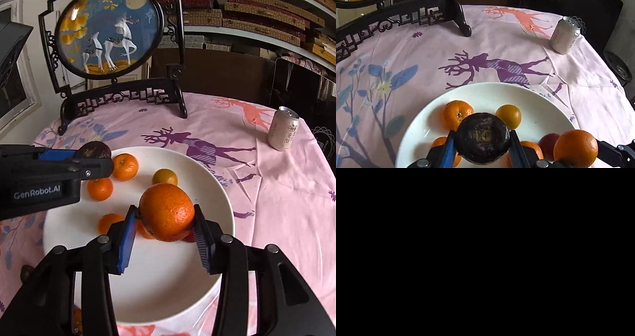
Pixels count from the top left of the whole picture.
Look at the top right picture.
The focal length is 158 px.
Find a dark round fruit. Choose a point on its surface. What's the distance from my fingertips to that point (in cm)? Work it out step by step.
Where the fingertips would meet: at (481, 134), depth ≈ 13.1 cm
Dark round fruit: at (482, 142), depth ≈ 10.7 cm
Ahead = object depth - fingertip depth = 10.7 - 13.1 = -2.4 cm
Right of the fingertips ≈ 0.1 cm
Down from the fingertips ≈ -0.1 cm
Total distance = sqrt(ahead^2 + right^2 + down^2) = sqrt((-2.4)^2 + 0.1^2 + (-0.1)^2) = 2.4 cm
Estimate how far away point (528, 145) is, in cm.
17.2
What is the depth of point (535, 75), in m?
0.30
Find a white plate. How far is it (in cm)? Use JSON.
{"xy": [415, 136], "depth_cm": 18.1}
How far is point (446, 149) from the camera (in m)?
0.09
